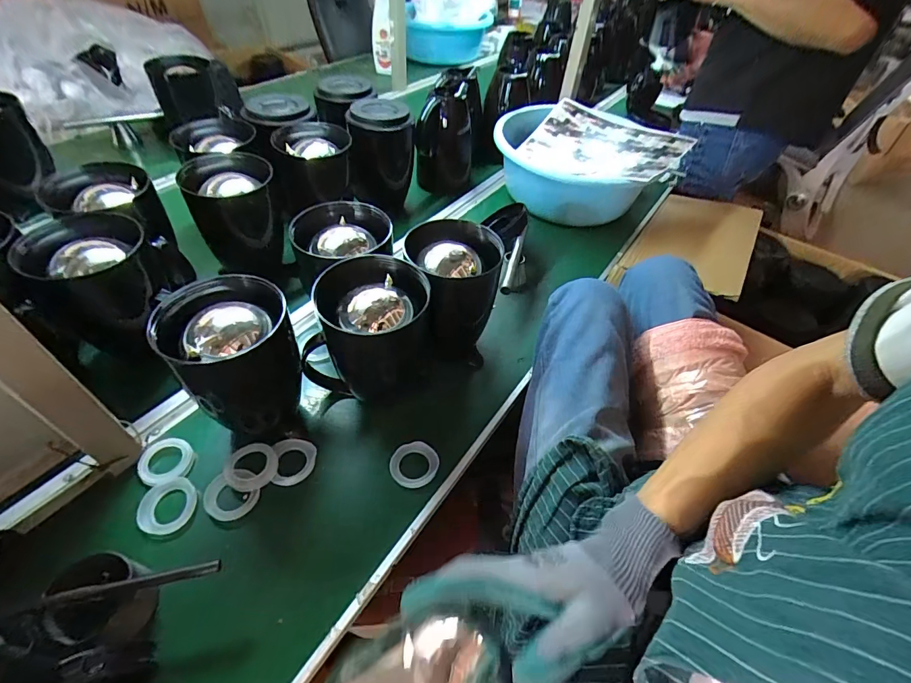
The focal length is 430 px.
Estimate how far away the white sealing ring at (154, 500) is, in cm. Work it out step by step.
Endpoints: (137, 507), (196, 507)
Actual size ≈ 6.7 cm
Size in the image = 196 - 137 = 59 px
Distance = focal length · actual size / size in the image = 430 · 6.7 / 59 = 48.8 cm
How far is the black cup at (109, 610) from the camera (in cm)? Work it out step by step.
Endpoints: (43, 595), (159, 595)
Actual size ≈ 11.0 cm
Size in the image = 159 - 43 = 116 px
Distance = focal length · actual size / size in the image = 430 · 11.0 / 116 = 40.8 cm
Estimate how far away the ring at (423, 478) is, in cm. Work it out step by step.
Endpoints: (388, 464), (439, 464)
Actual size ≈ 6.5 cm
Size in the image = 439 - 388 = 51 px
Distance = focal length · actual size / size in the image = 430 · 6.5 / 51 = 54.8 cm
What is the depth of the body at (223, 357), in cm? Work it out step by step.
Endpoints: (248, 274), (248, 439)
Actual size ≈ 19.7 cm
Size in the image = 439 - 274 = 165 px
Distance = focal length · actual size / size in the image = 430 · 19.7 / 165 = 51.3 cm
